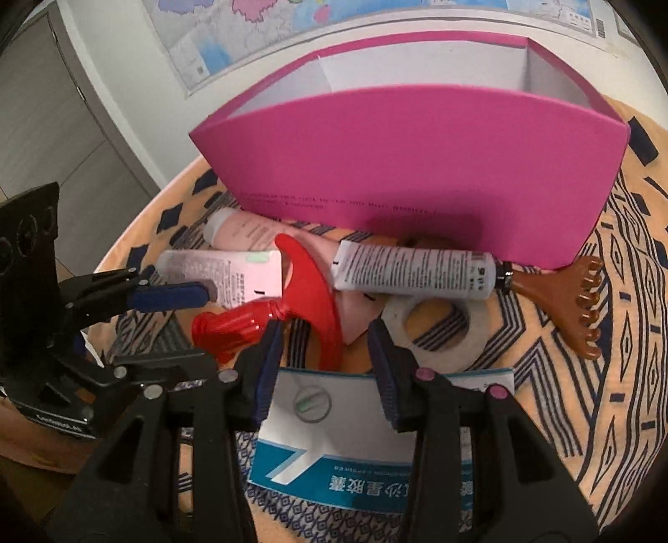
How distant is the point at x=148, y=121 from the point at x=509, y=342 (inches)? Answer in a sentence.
The distance of the point at x=509, y=342 from the point at x=148, y=121 is about 50.0 inches.
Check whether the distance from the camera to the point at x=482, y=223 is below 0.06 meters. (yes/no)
no
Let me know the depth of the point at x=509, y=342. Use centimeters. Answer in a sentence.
The point at x=509, y=342 is at a depth of 10.5 centimeters.
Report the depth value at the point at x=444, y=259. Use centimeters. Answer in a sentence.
The depth of the point at x=444, y=259 is 11.6 centimeters.
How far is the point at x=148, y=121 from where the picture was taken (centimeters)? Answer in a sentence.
Seen from the camera, the point at x=148, y=121 lies at a depth of 78.9 centimeters.
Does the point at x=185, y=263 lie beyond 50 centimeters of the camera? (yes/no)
no
